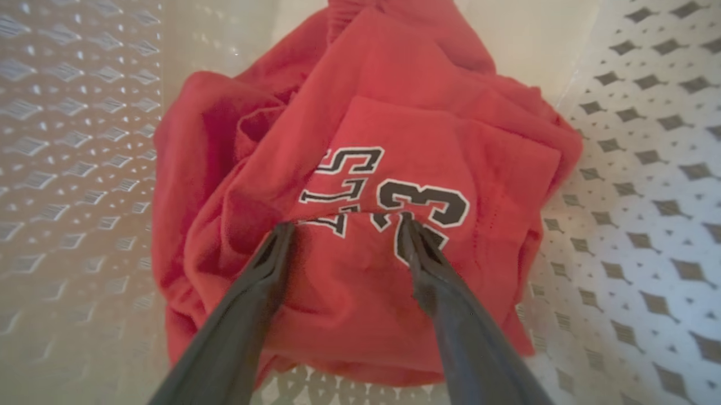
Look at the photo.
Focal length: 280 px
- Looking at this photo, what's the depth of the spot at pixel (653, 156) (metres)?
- The depth is 0.087 m.
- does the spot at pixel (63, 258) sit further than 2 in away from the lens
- Yes
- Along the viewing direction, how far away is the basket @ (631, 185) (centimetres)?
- 9.2 cm or so.
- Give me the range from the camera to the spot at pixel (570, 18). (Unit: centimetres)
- 12.3 cm.
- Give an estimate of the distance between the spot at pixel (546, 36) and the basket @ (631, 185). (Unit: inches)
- Approximately 3.2 in.
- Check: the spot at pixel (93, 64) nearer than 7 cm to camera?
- No
